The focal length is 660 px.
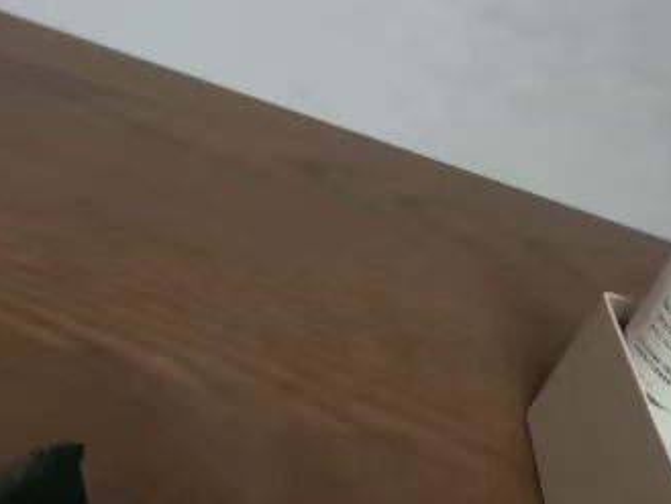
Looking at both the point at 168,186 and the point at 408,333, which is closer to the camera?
the point at 408,333

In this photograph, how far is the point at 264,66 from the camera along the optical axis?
59.2cm

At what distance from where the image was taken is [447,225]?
519mm

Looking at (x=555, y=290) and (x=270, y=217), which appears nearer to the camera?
(x=270, y=217)

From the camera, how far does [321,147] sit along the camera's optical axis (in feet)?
1.854

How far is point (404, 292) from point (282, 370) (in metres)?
0.117

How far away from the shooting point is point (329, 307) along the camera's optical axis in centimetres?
39.6

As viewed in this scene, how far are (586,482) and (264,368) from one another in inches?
6.38

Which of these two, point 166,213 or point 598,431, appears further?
point 166,213

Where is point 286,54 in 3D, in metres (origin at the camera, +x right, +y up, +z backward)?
(-0.042, 0.173, -0.582)

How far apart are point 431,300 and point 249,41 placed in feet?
0.973

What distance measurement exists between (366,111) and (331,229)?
0.591 feet

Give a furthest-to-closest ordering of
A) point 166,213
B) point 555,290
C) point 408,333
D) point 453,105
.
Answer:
1. point 453,105
2. point 555,290
3. point 166,213
4. point 408,333

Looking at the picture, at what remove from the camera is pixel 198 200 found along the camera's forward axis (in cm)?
44.5

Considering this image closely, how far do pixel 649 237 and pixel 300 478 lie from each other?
472mm

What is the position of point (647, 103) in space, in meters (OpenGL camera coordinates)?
(0.275, 0.131, -0.559)

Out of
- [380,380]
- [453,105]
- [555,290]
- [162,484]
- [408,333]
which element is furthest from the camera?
[453,105]

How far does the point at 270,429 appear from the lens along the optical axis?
31.1 centimetres

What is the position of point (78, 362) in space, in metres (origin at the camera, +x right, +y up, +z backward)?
(-0.116, -0.050, -0.311)

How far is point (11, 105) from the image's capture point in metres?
0.473

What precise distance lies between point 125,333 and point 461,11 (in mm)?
379

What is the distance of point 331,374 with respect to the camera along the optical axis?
0.350 m

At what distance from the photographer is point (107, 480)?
0.881 ft
